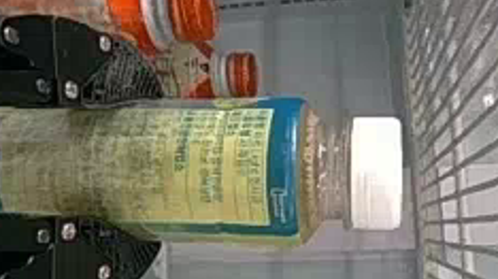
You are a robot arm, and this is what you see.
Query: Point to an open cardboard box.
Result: no open cardboard box in view
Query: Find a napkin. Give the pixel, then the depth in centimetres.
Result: no napkin in this image
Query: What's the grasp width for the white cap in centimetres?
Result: 1.8
